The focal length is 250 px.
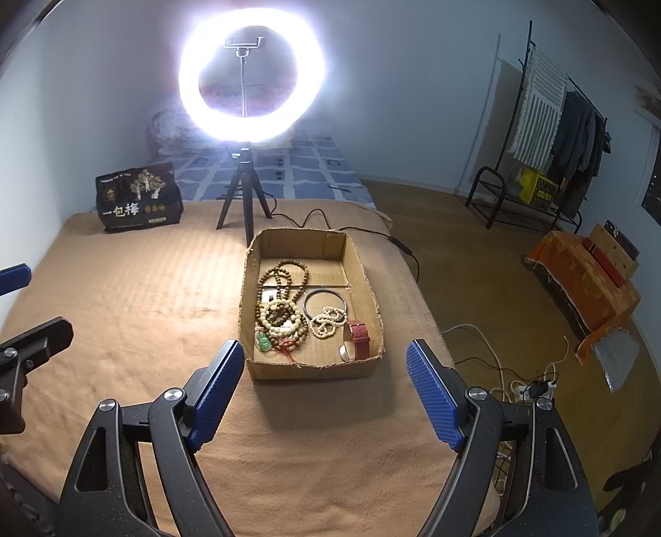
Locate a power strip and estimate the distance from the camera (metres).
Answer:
(524, 390), 0.582 metres

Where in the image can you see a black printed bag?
(139, 198)

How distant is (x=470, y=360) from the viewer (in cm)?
71.5

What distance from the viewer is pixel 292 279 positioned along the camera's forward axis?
432mm

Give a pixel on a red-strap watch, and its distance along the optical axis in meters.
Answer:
(358, 340), 0.292 meters

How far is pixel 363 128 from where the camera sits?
151.6 centimetres

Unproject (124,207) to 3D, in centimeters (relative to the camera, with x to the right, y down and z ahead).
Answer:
(-48.8, -16.2, 46.1)

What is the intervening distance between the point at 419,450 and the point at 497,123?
7.472ft

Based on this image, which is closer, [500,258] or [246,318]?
[246,318]

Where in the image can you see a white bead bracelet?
(329, 320)

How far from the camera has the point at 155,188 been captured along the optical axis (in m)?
0.477

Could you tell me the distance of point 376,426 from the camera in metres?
0.270

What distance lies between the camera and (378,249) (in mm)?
553

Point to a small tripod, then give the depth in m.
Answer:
(244,198), 0.467 m

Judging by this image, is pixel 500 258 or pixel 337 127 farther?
pixel 337 127

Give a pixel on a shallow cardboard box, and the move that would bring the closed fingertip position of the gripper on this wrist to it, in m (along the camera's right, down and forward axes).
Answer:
[370, 299], offset (0.062, -0.001, 0.224)

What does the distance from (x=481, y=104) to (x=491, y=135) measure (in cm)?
29.6

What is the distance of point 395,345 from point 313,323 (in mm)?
130

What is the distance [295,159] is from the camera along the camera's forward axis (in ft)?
3.309

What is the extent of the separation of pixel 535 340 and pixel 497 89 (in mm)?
1845

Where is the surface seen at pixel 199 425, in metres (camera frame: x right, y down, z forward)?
(-0.041, 0.049, 0.065)

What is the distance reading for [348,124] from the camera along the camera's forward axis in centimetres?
148.6

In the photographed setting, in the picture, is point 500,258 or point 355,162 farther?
point 355,162
